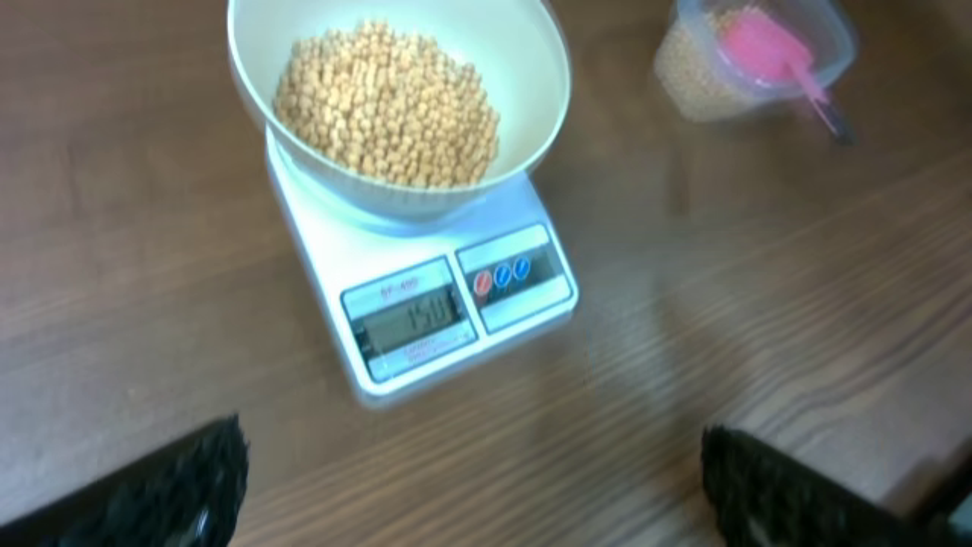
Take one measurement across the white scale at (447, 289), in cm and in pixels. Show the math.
Physical span ≈ 15.1 cm
Edge pixels: (309, 274), (530, 185)
Span in pixels = √((530 - 309)² + (274 - 185)²) = 238 px
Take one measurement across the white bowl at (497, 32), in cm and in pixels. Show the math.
Physical span ≈ 15.1 cm
Edge pixels: (248, 110), (565, 110)
Span in pixels = 565 - 248 = 317 px
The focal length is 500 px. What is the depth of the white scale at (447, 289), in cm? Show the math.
Depth = focal length × physical span / span in pixels = 500 × 15.1 / 238 = 31.7 cm
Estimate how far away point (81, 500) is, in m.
0.062
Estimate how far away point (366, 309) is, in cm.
27.4
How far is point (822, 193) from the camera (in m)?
0.457
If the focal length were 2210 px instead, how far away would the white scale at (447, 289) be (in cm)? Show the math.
Depth = focal length × physical span / span in pixels = 2210 × 15.1 / 238 = 140.2 cm
